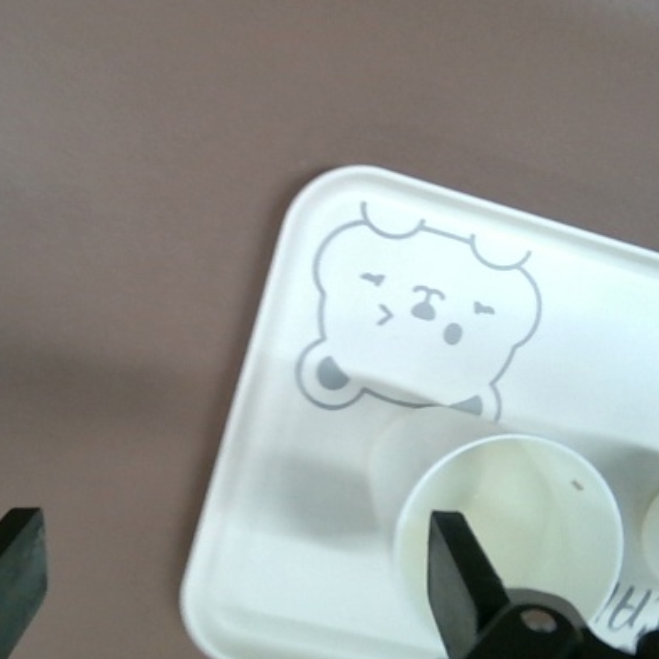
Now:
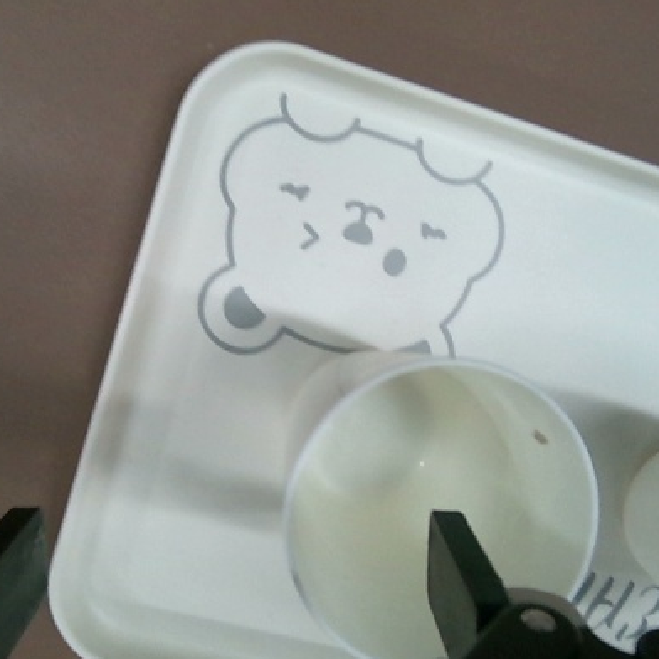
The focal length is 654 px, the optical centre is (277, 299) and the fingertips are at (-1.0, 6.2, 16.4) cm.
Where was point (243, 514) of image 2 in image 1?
[334, 538]
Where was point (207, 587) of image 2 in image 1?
[305, 597]
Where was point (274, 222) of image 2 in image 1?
[356, 304]
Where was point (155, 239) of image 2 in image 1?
[264, 321]
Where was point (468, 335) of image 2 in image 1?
[512, 391]
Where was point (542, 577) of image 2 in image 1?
[579, 591]
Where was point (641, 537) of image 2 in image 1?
[657, 553]
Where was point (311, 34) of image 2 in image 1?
[387, 154]
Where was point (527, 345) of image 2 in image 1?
[560, 398]
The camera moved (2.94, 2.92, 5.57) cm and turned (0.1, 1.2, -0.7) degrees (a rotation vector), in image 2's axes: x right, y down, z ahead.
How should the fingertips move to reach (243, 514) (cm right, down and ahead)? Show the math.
Match in image 1: (334, 538)
Lens distortion: small
With the camera's turn undone = (334, 538) rotated by (-0.1, -1.2, 0.7) degrees = (317, 540)
Parallax in x = 317 − 243 = 74 px
Pixels from centre = 317 − 277 = 40 px
Depth = (focal length × move right − pixels from centre × move ahead) / parallax = (654 × 2.94 − 40 × 5.57) / 74 = (1922.76 − 222.8) / 74 = 1699.96 / 74 = 23.0 cm
Right of the camera = (x − centre x) × depth / focal length = (243 − 277) × 23.0 / 654 = -1.2 cm
Down from the camera = (y − centre y) × depth / focal length = (514 − 299) × 23.0 / 654 = 7.6 cm
From the fingertips = (right, down, depth) − fingertips = (-1.2, 7.6, 23.0) − (-1.0, 6.2, 16.4) = (-0.2, 1.4, 6.6) cm
Would closing now pinch that exact spot? no
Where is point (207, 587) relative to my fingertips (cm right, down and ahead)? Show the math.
Match in image 1: (305, 597)
Lens distortion: small
With the camera's turn undone = (305, 597) rotated by (-0.1, -1.2, 0.7) degrees = (288, 598)
Parallax in x = 288 − 207 = 81 px
Pixels from centre = 288 − 277 = 11 px
Depth = (focal length × move right − pixels from centre × move ahead) / parallax = (654 × 2.94 − 11 × 5.57) / 81 = (1922.76 − 61.27) / 81 = 1861.49 / 81 = 23.0 cm
Right of the camera = (x − centre x) × depth / focal length = (207 − 277) × 23.0 / 654 = -2.5 cm
Down from the camera = (y − centre y) × depth / focal length = (587 − 299) × 23.0 / 654 = 10.1 cm
From the fingertips = (right, down, depth) − fingertips = (-2.5, 10.1, 23.0) − (-1.0, 6.2, 16.4) = (-1.5, 3.9, 6.6) cm
Would closing now pinch that exact spot? no
